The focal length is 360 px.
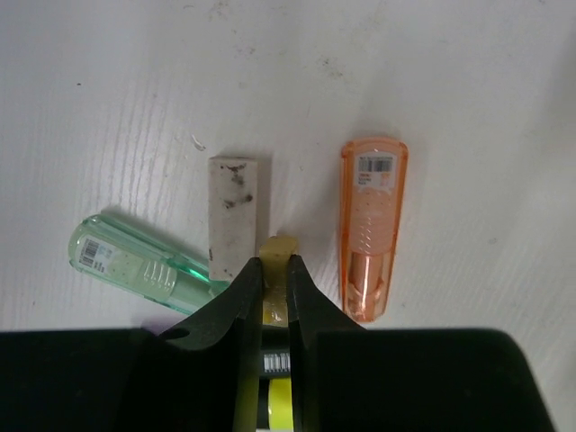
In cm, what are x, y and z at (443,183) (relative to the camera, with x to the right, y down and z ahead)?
(6.7, -1.6, 15.5)

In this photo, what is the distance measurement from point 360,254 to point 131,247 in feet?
0.324

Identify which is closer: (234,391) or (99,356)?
(99,356)

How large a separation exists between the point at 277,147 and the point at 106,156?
75 millimetres

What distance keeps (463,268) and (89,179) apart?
0.176 meters

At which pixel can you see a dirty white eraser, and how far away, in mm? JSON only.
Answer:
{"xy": [232, 216], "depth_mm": 151}

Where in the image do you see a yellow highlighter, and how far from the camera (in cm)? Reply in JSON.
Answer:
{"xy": [278, 250], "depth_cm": 14.5}

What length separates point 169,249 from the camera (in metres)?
0.162

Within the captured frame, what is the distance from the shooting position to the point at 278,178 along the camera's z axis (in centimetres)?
15.5

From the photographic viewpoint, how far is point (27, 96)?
0.484 ft

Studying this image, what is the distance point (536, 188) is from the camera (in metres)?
0.155

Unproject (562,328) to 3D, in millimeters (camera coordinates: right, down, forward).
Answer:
(135, 54, 175)

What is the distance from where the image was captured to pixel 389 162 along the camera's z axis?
0.140 metres

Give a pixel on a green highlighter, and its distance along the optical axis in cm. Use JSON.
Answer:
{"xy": [135, 265], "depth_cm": 15.4}

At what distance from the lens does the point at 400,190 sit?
0.145 meters

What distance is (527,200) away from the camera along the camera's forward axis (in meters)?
0.157

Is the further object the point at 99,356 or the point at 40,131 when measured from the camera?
the point at 40,131

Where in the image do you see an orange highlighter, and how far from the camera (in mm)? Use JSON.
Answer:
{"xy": [372, 225], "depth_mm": 148}

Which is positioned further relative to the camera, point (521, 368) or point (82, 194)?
point (82, 194)

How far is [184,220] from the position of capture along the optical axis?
6.37 inches
